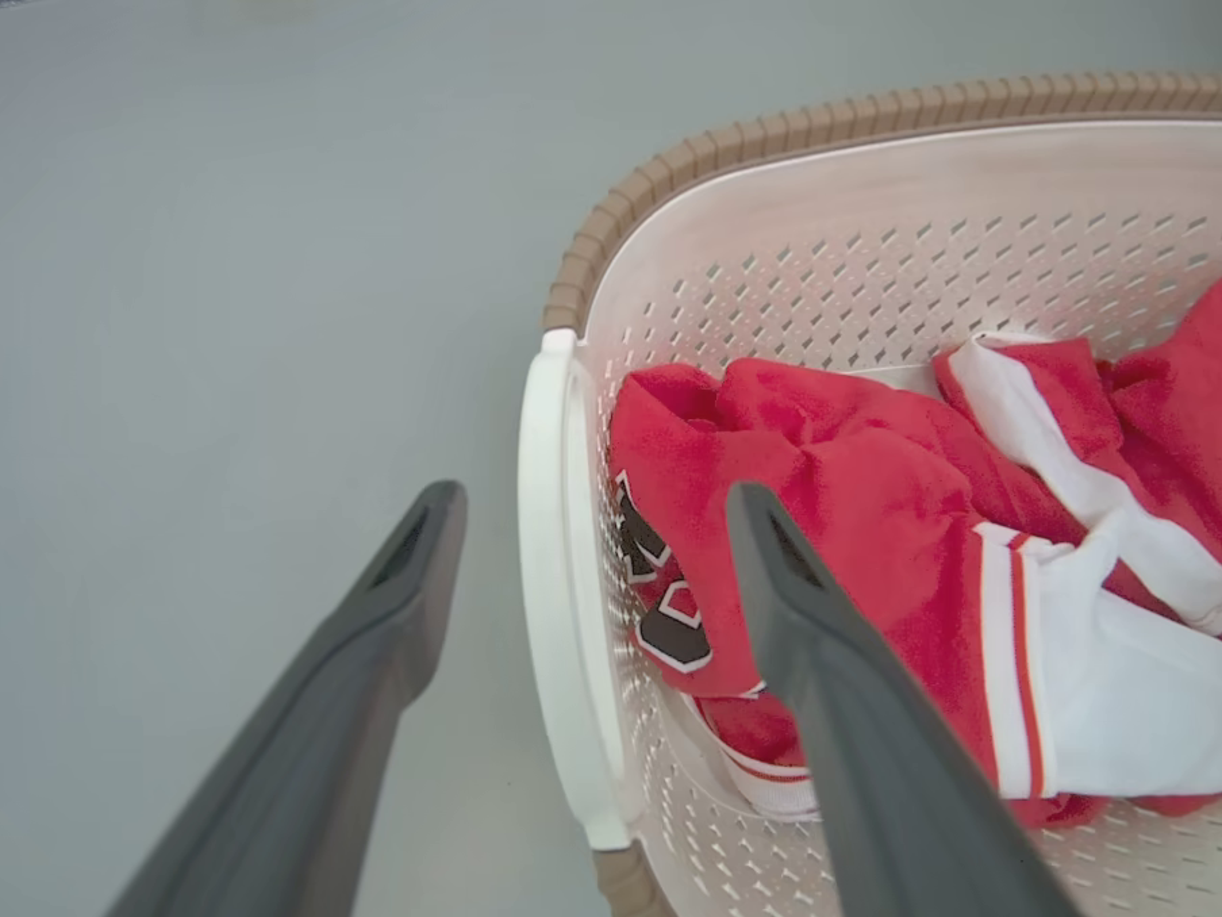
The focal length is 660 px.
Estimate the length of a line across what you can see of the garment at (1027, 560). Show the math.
True span ≈ 17.1 cm
Edge pixels: (990, 344), (1073, 823)
Apparent span = √((1073 − 990)² + (823 − 344)²) = 486 px
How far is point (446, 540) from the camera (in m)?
0.092
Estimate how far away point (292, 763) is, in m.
0.062
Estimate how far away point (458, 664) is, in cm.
27.1
